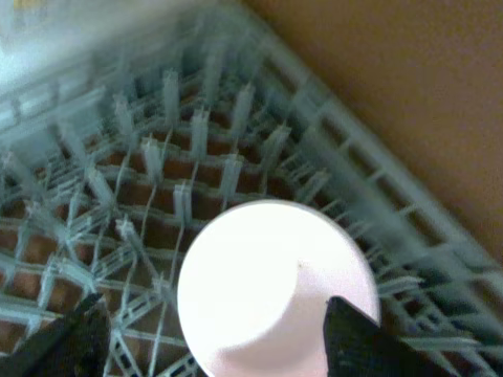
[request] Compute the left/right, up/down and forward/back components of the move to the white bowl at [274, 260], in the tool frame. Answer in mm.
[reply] Right: 46 mm, down: 84 mm, forward: 138 mm
